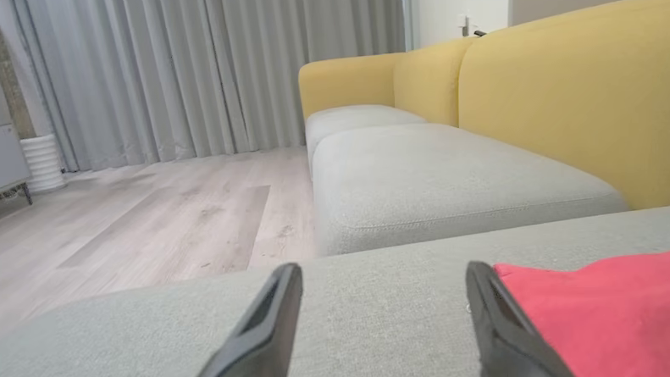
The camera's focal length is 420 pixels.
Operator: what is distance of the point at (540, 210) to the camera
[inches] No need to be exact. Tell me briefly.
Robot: 26 inches, roughly.
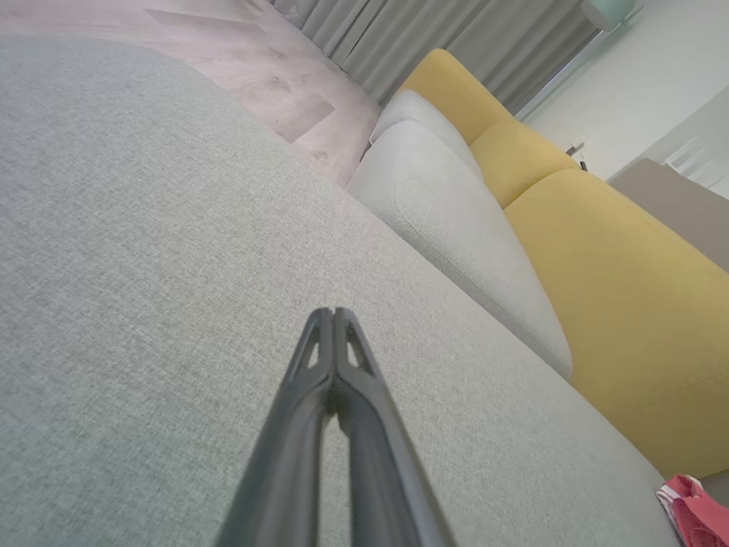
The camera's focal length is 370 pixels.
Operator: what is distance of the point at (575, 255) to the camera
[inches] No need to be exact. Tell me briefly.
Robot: 44 inches, roughly.
